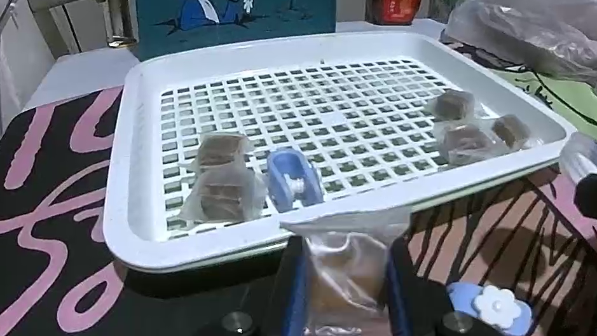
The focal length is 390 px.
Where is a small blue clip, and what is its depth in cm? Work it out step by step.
Location: (294, 179)
Endpoints: (268, 184), (316, 171)
Size in pixels = √((316 - 268)² + (184 - 171)²) = 50 px
Physical size ≈ 2.7 cm
Distance from the camera = focal length × physical size / size in pixels = 390 × 2.7 / 50 = 21.1 cm
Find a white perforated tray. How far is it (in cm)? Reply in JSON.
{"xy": [346, 99], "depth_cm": 33.7}
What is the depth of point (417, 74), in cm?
39.3
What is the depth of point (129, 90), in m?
0.281
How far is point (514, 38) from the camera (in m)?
0.464
